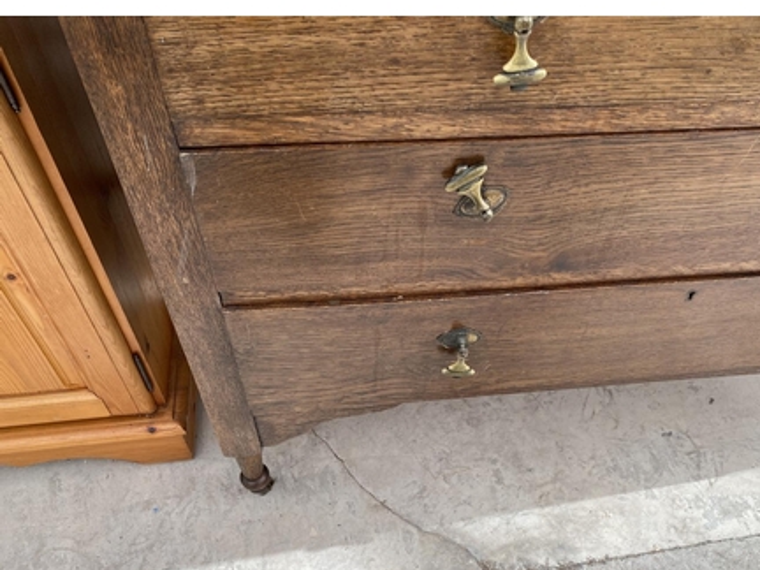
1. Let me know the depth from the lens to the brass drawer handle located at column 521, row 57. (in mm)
974
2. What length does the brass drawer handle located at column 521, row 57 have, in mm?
70
